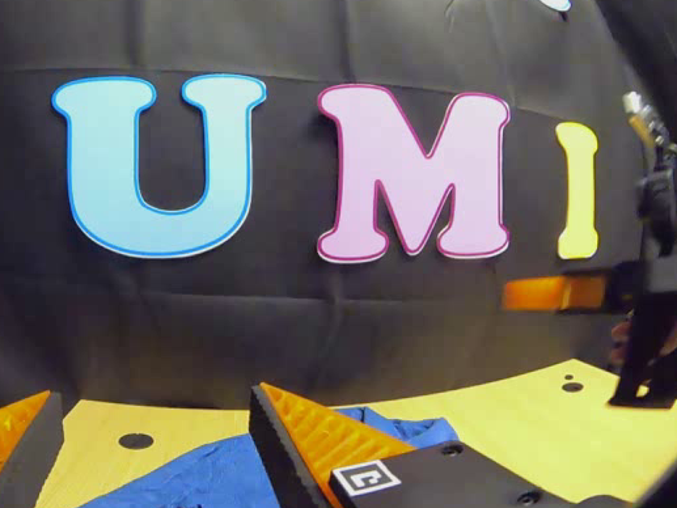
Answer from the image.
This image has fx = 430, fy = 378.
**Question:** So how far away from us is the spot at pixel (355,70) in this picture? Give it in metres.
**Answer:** Roughly 0.630 meters

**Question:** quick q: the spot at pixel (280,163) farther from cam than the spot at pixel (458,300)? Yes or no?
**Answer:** No

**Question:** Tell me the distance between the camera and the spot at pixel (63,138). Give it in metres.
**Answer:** Roughly 0.514 meters

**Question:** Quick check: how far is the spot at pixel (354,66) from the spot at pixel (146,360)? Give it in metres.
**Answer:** Roughly 0.667 meters

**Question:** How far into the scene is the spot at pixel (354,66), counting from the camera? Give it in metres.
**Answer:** Roughly 0.629 meters

